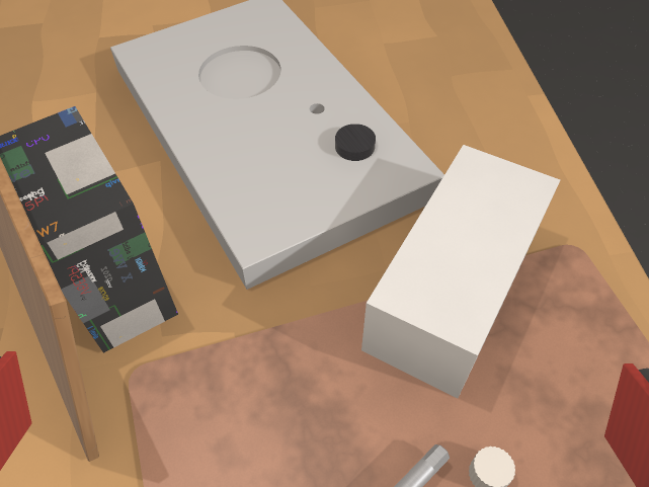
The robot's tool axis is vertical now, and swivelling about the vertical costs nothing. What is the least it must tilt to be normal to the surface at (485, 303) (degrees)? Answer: Around 0°.
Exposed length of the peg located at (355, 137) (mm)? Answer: Around 7 mm.
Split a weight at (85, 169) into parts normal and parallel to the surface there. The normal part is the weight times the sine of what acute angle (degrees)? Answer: Around 90°.
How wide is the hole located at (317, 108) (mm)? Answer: Around 9 mm.
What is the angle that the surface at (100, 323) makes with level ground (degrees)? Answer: Around 90°.
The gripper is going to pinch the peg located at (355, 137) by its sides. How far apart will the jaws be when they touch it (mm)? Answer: Around 23 mm.
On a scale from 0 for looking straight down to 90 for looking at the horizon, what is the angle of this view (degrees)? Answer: Around 36°.
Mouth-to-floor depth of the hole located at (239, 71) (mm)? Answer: Around 4 mm.
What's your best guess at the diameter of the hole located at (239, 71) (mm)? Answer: Around 54 mm.
